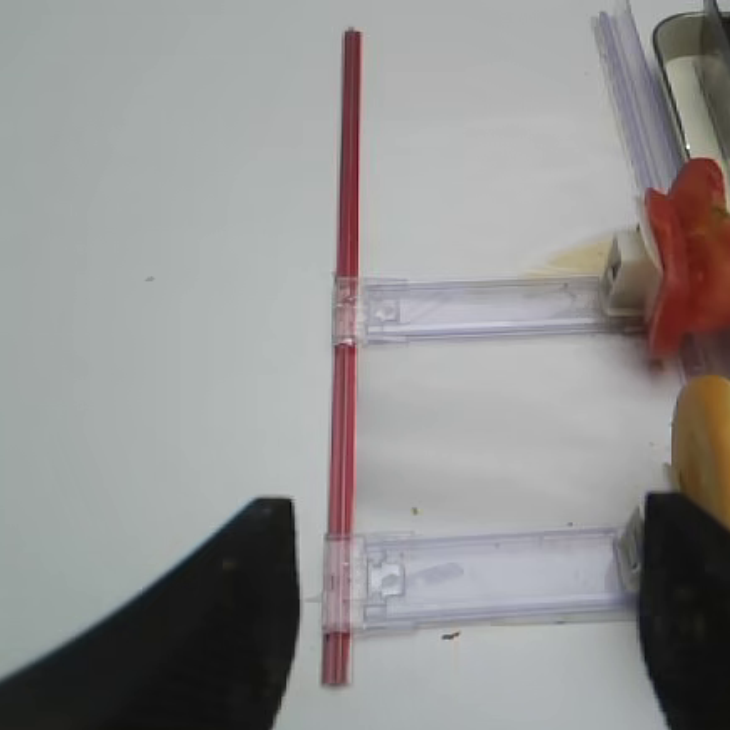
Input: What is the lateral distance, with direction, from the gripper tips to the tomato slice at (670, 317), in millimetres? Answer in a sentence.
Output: The arm's lateral step to align the jaws with the tomato slice at (670, 317) is 91 mm to the right.
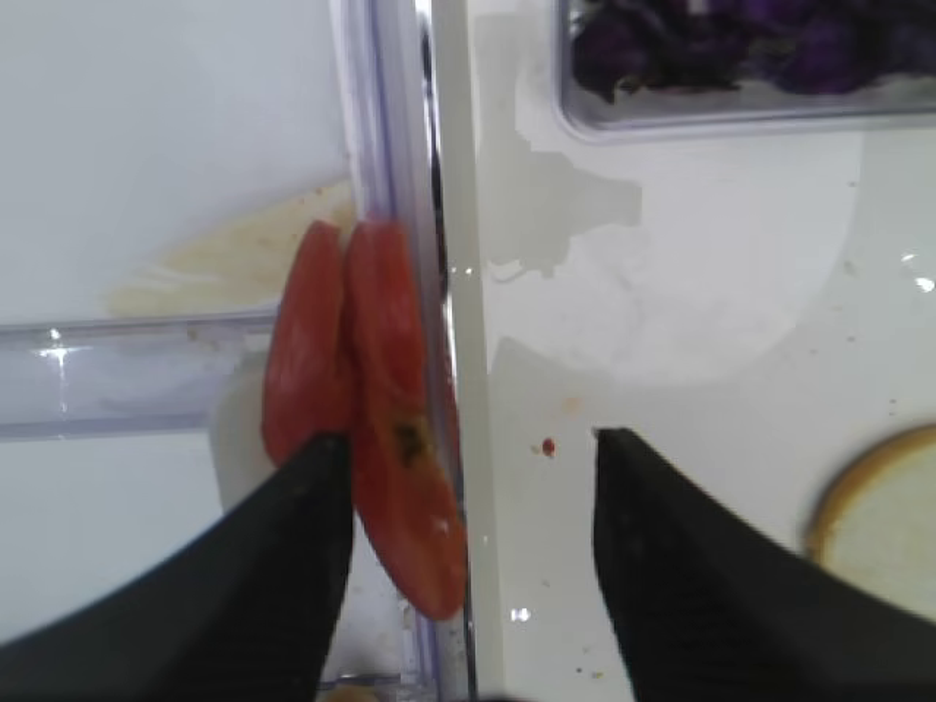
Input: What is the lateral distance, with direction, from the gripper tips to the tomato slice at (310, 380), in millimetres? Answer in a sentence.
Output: The arm's lateral step to align the jaws with the tomato slice at (310, 380) is 34 mm to the left.
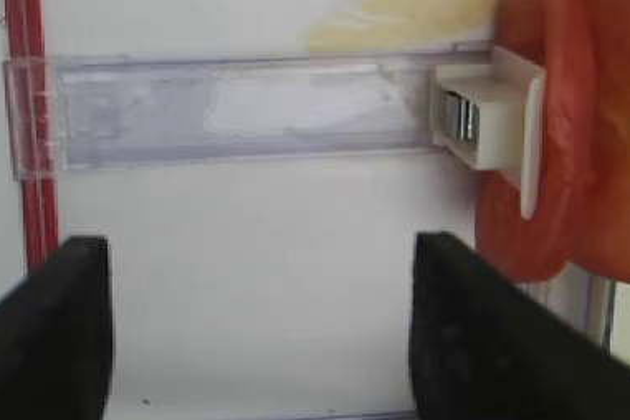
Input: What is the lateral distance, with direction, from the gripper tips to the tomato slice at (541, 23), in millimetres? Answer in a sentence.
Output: The arm's lateral step to align the jaws with the tomato slice at (541, 23) is 79 mm to the right.
